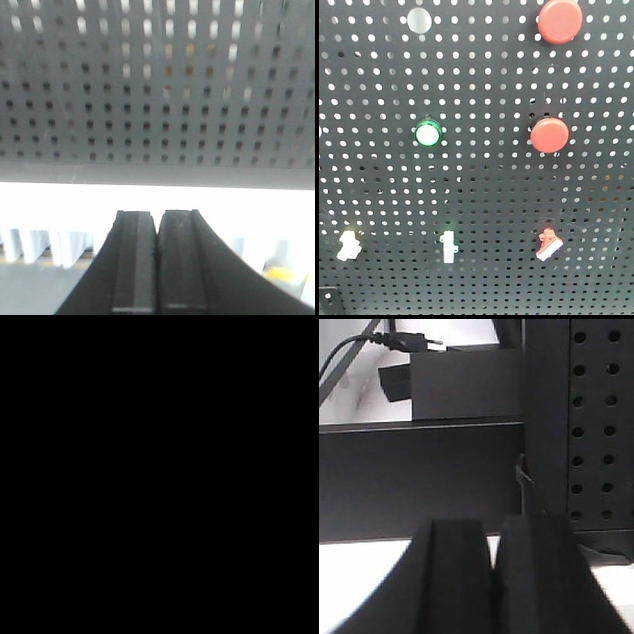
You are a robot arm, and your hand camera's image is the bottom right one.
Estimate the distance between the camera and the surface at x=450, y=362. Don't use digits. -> thirty-two centimetres
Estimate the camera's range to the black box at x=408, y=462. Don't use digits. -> thirty-two centimetres
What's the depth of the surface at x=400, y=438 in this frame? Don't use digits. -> thirty-one centimetres
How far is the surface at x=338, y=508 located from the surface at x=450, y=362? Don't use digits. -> eleven centimetres
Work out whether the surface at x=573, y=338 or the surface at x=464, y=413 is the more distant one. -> the surface at x=464, y=413
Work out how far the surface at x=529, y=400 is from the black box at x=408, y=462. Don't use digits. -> eight centimetres
